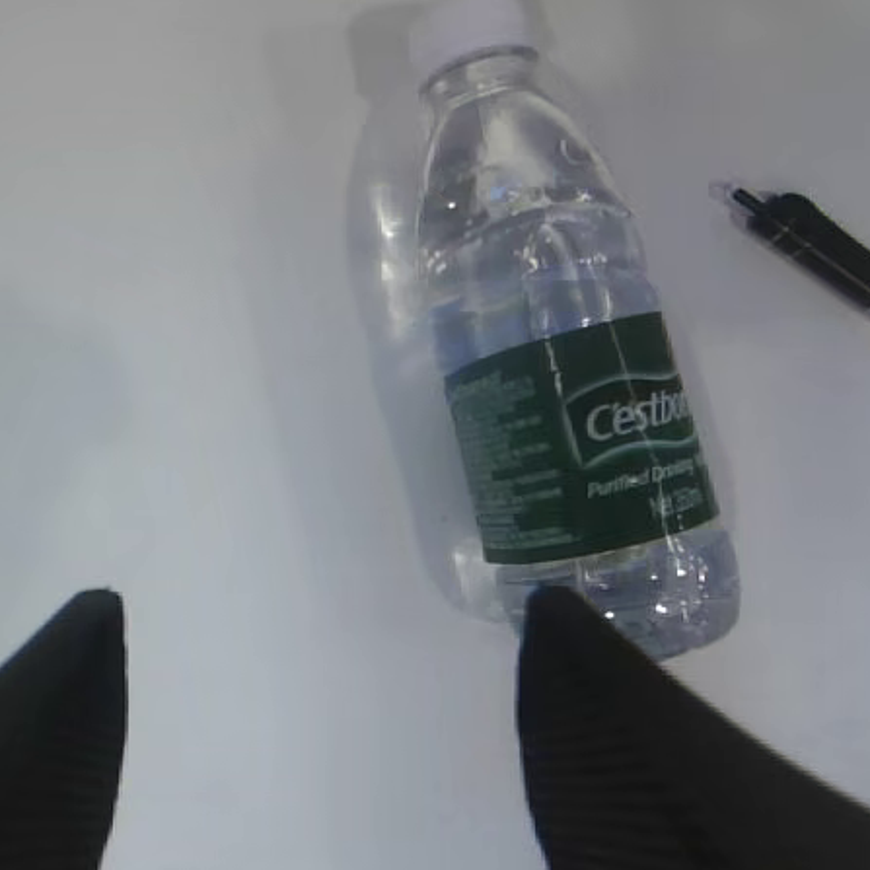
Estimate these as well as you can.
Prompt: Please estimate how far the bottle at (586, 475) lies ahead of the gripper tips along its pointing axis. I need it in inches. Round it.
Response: ~4 inches

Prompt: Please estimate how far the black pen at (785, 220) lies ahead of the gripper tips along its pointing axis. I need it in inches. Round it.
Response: ~7 inches

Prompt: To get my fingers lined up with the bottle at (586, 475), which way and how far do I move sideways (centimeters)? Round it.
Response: Right 6 centimeters

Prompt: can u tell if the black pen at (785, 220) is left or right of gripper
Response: Right

